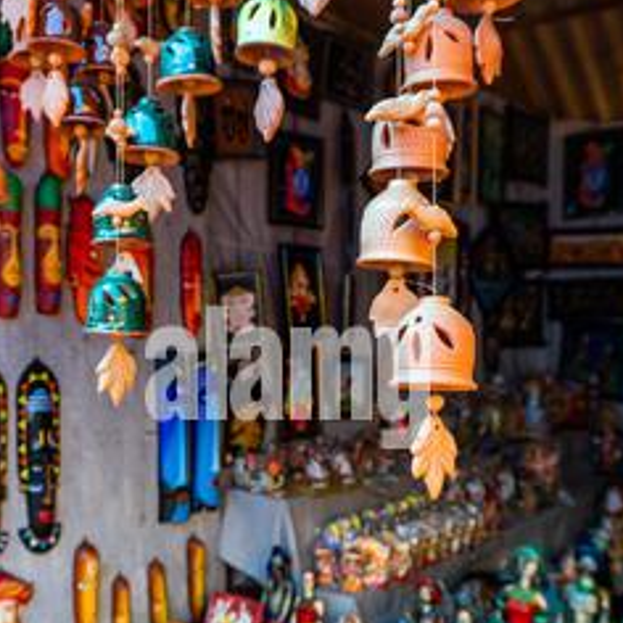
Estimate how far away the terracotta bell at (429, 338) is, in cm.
78.8
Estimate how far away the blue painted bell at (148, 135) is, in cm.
113.2
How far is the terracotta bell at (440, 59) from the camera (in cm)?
83.3
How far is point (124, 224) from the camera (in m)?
1.041
